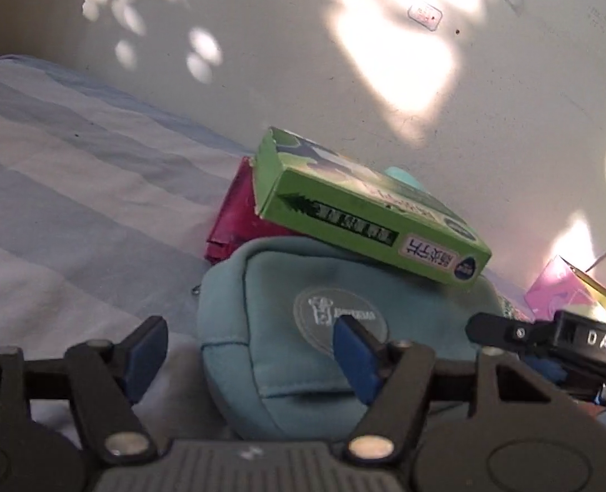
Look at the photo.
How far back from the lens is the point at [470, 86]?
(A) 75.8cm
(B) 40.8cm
(B)
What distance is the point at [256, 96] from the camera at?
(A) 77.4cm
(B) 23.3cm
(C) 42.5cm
(C)
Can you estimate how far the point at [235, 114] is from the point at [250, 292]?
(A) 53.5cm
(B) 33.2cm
(B)
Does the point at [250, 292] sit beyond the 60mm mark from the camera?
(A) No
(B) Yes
(B)
